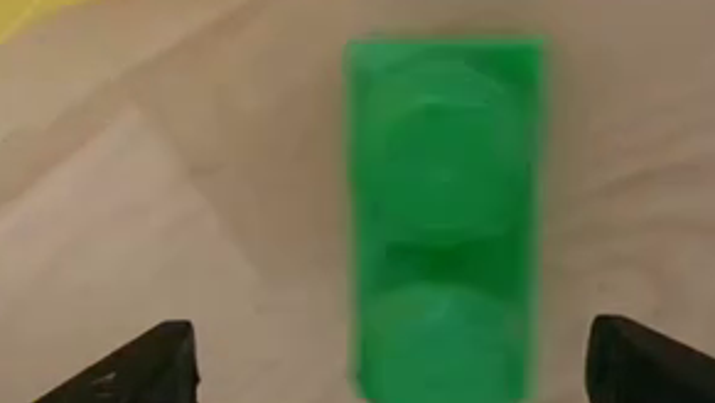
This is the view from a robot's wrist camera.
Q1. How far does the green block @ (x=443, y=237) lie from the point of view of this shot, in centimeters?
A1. 11.5

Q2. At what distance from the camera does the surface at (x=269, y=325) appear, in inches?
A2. 6.3

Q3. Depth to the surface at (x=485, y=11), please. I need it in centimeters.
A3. 13.9

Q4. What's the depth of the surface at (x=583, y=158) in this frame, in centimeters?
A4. 14.3

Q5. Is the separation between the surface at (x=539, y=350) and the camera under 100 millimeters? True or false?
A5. false

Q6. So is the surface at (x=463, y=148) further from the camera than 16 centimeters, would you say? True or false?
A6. false

